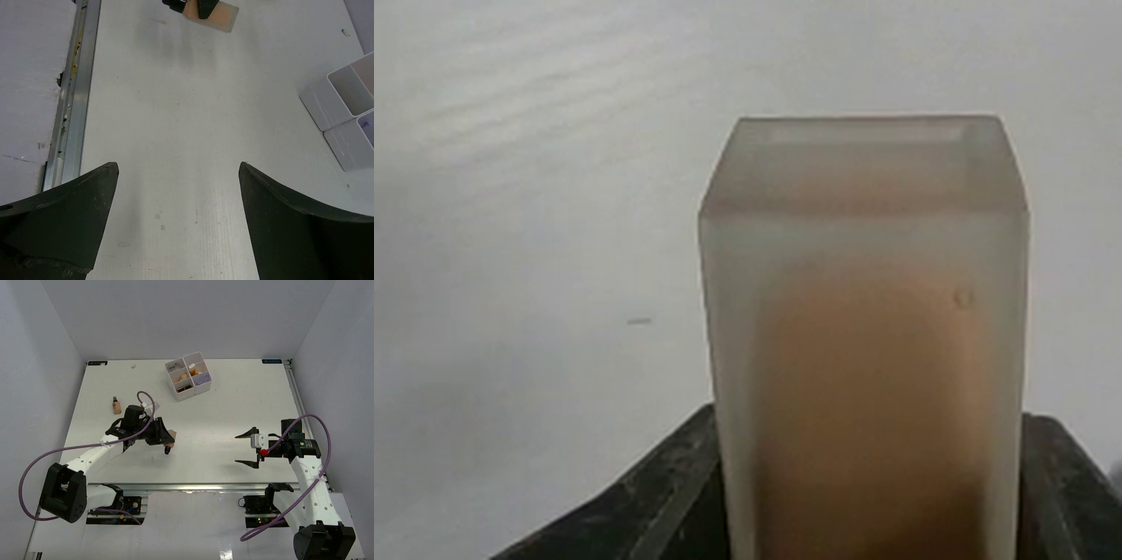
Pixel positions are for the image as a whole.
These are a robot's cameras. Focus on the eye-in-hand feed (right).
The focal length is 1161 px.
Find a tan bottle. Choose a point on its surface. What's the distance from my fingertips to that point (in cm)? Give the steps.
Where the fingertips would meet: at (881, 436), depth ≈ 14.9 cm
Tan bottle: at (867, 325), depth ≈ 11.3 cm
Forward = object depth - fingertip depth = 11.3 - 14.9 = -3.6 cm
Right of the fingertips ≈ 0.0 cm
Down from the fingertips ≈ -1.5 cm
Distance = sqrt(forward^2 + right^2 + down^2) = sqrt((-3.6)^2 + 0.0^2 + (-1.5)^2) = 3.9 cm
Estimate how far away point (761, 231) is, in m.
0.108
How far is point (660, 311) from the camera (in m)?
0.243
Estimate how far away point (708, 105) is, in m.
0.240
